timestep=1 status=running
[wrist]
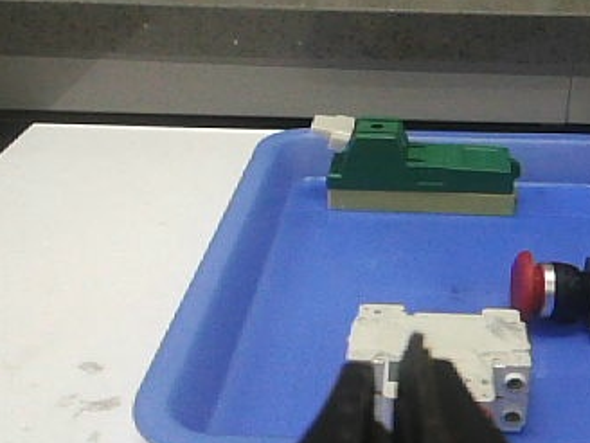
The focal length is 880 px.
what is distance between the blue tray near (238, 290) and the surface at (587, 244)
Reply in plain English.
Going straight from the blue tray near (238, 290) to the surface at (587, 244) covers 0.208 m.
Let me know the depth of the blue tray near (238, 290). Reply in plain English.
The image puts the blue tray near (238, 290) at a depth of 0.454 m.
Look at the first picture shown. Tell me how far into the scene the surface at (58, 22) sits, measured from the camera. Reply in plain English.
The estimated depth of the surface at (58, 22) from the camera is 0.679 m.
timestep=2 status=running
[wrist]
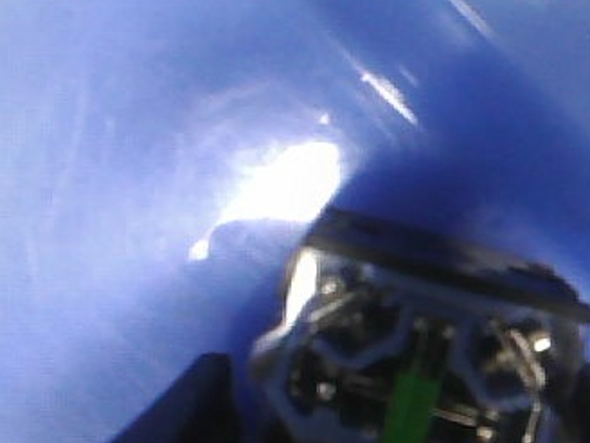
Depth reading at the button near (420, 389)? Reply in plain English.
The estimated depth of the button near (420, 389) from the camera is 0.089 m.
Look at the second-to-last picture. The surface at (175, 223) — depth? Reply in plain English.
The surface at (175, 223) sits 0.555 m from the camera.
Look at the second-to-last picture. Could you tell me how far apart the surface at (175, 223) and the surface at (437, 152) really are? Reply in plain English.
Taking depth into account, the surface at (175, 223) and the surface at (437, 152) are 0.169 m apart.
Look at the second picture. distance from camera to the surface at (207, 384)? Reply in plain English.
Seen from the camera, the surface at (207, 384) lies at a depth of 0.102 m.
